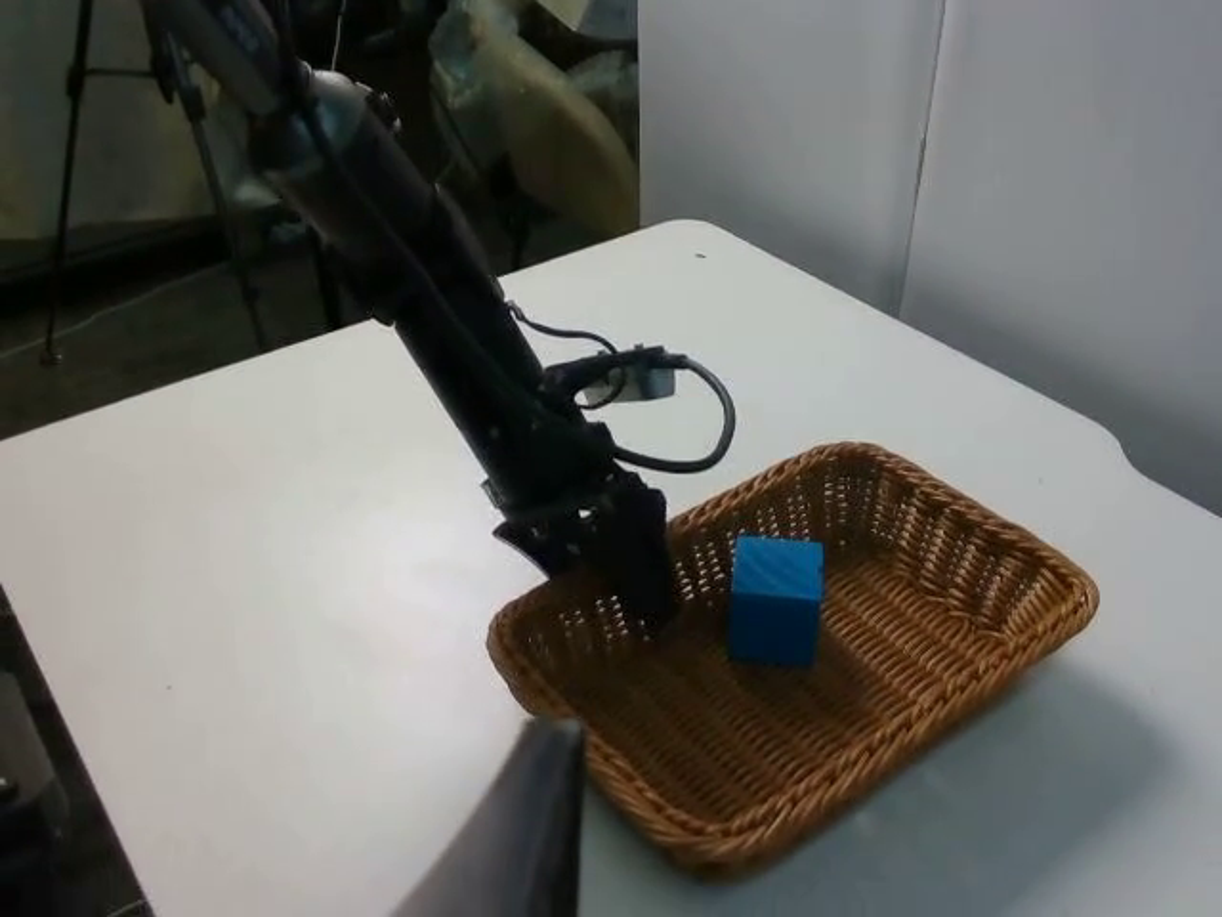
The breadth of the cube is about 5.0 cm.
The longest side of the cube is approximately 7.1 cm.
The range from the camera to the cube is 62.9 cm.
